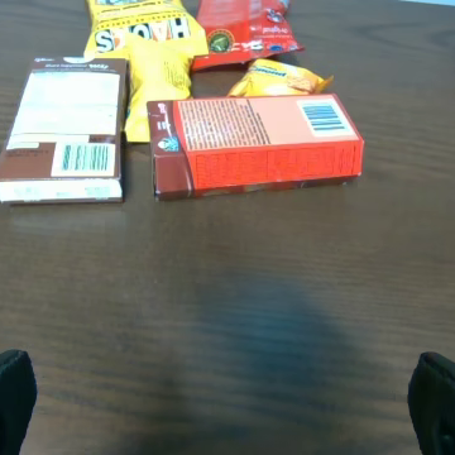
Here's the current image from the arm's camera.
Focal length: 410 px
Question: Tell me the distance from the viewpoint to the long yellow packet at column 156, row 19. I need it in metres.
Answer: 0.382

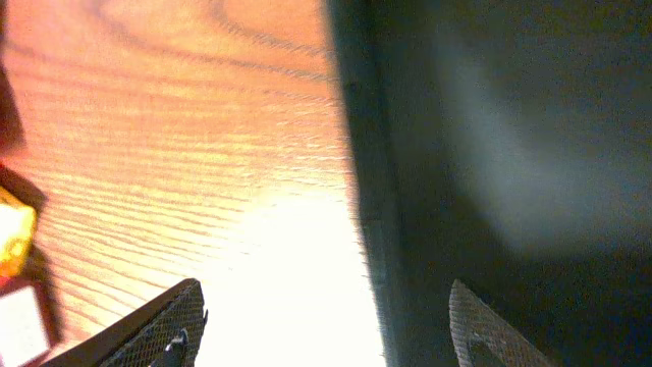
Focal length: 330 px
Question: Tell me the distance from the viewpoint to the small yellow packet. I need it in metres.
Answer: 0.245

